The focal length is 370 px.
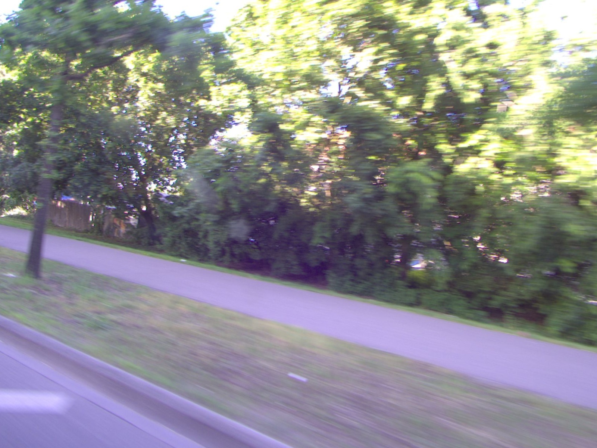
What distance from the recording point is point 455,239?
1073cm

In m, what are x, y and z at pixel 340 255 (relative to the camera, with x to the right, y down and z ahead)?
(1.43, 1.05, 12.78)

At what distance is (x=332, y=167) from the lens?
39.1 feet

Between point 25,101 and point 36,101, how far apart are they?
1.12 ft

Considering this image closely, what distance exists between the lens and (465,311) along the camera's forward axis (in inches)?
418

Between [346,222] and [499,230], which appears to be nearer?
[499,230]

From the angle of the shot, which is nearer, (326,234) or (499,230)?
(499,230)

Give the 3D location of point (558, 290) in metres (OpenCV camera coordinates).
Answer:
(6.39, 1.58, 9.32)

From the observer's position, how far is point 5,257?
8.09m

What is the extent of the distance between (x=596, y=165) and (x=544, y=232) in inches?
61.4

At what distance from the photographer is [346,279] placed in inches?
491

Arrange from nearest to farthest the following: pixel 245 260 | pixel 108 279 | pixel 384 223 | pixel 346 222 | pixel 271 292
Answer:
pixel 108 279 → pixel 271 292 → pixel 384 223 → pixel 346 222 → pixel 245 260

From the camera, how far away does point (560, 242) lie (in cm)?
913

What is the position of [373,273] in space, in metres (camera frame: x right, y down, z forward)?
(2.59, 1.68, 12.91)

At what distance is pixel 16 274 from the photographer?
635cm

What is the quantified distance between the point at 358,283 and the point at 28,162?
49.3ft

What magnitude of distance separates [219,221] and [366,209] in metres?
4.98

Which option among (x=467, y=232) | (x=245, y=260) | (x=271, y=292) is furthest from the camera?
(x=245, y=260)

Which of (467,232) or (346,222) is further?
(346,222)

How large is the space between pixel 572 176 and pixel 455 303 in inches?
165

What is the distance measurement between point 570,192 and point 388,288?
17.7ft

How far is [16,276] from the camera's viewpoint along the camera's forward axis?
615 centimetres

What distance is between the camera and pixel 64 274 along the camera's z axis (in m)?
6.83
